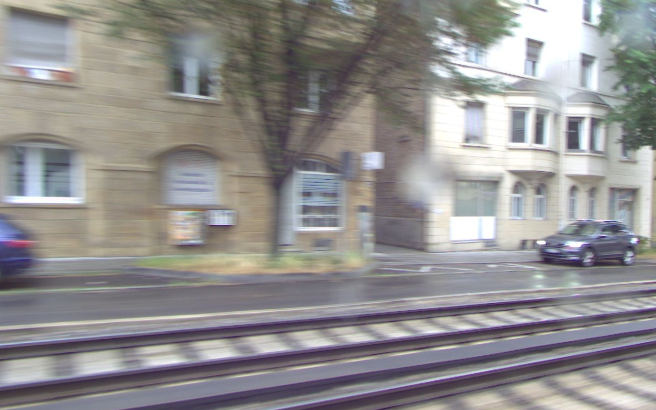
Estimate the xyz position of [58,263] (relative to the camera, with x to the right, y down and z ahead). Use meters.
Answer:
(-6.85, 1.44, 12.70)

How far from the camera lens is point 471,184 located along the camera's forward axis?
23.8 m

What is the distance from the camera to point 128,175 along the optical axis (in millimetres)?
14648

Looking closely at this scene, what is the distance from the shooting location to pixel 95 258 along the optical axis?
13680mm

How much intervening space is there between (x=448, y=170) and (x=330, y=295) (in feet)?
41.4

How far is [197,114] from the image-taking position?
51.4 ft

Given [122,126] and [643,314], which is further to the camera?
[122,126]

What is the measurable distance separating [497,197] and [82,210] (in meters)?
16.8

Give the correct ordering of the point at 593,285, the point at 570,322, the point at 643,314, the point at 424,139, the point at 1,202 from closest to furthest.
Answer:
the point at 570,322 < the point at 643,314 < the point at 593,285 < the point at 1,202 < the point at 424,139

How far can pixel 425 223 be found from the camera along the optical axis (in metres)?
20.4

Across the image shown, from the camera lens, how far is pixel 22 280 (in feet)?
34.0

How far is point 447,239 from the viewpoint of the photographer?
67.8 feet

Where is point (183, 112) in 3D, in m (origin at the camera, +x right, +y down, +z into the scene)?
(-4.44, -2.71, 15.46)

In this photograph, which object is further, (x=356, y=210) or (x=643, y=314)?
(x=356, y=210)

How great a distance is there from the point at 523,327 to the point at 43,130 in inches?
508

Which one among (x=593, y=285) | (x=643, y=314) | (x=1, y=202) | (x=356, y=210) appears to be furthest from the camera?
(x=356, y=210)

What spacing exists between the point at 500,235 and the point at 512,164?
3112 millimetres

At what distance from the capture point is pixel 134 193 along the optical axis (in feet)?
48.4

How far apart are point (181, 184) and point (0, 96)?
16.8ft

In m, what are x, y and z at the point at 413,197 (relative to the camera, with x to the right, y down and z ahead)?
(3.69, -0.29, 21.14)

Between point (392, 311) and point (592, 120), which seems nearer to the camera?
point (392, 311)

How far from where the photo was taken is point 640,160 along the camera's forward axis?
91.0 ft

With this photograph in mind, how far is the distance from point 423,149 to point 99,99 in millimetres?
12242
